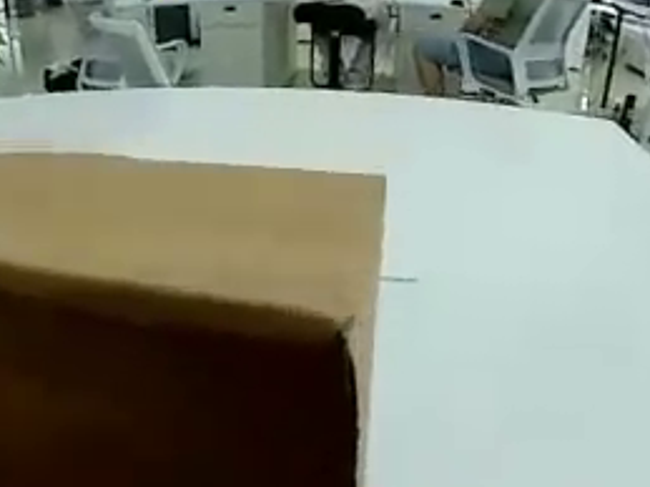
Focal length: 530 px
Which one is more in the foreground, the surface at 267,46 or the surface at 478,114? The surface at 478,114.
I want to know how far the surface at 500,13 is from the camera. 7 ft.
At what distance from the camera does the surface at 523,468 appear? 1 ft.
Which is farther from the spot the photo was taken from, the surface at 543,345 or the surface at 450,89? The surface at 450,89.
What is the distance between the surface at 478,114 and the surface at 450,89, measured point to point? 6 ft.
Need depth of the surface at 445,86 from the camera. 9 ft.
